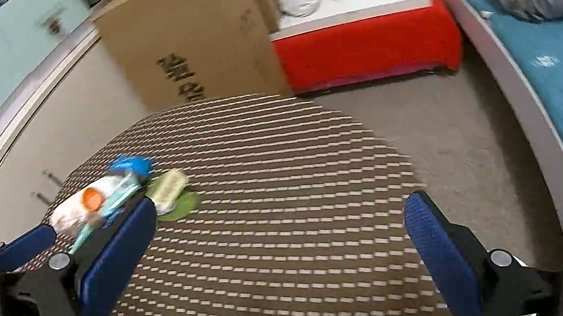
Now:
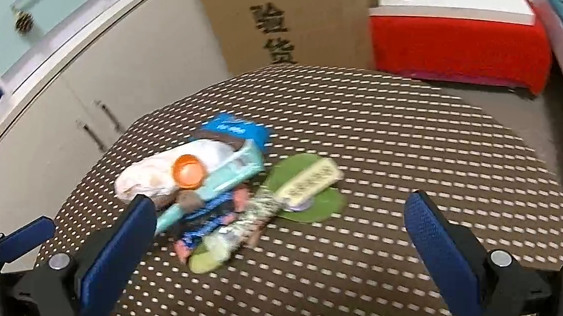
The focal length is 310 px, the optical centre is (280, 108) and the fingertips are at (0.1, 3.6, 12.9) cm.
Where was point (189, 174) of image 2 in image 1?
[93, 201]
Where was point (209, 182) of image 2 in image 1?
[105, 204]
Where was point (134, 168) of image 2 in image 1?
[60, 206]
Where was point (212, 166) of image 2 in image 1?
[108, 193]
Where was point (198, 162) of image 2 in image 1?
[98, 192]
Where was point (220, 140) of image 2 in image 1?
[117, 175]
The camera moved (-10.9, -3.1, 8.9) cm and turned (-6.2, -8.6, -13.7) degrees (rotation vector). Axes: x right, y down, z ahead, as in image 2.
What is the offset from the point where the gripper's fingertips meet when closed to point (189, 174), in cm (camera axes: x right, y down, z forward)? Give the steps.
Same point in image 1: (93, 201)
Lens distortion: too large to triangulate
Estimated depth ~ 25.5 cm
Right of the camera ~ -7.8 cm
Down from the camera ~ 5.8 cm
Offset = (right, down, depth) - fingertips = (-7.8, 5.8, 25.5) - (0.1, 3.6, 12.9) = (-7.9, 2.2, 12.6) cm
Would the fingertips close on that exact spot? no
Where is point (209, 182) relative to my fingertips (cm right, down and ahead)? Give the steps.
Same point in image 1: (105, 204)
Lens distortion: too large to triangulate
Estimated depth ~ 25.1 cm
Right of the camera ~ -6.0 cm
Down from the camera ~ 6.3 cm
Offset = (right, down, depth) - fingertips = (-6.0, 6.3, 25.1) - (0.1, 3.6, 12.9) = (-6.1, 2.7, 12.2) cm
Would the fingertips close on that exact spot? no
